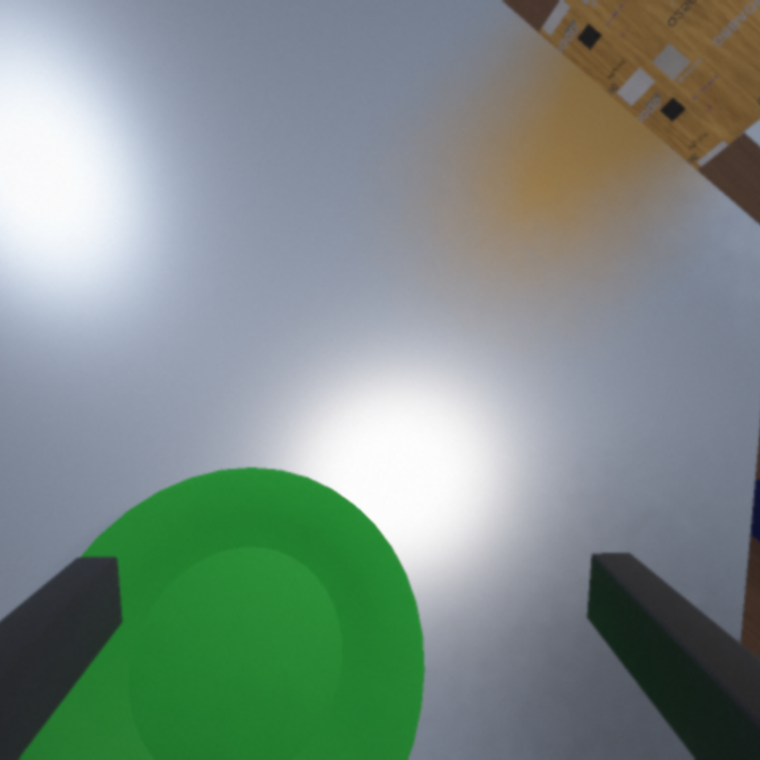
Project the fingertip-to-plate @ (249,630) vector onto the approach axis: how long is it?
5.3 inches
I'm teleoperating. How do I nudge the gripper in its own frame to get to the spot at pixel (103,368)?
Left by 5.9 inches, up by 1.1 inches, forward by 7.3 inches
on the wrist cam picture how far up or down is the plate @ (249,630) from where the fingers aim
Down by 4.3 inches
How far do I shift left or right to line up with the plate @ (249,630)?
Left by 2.2 inches
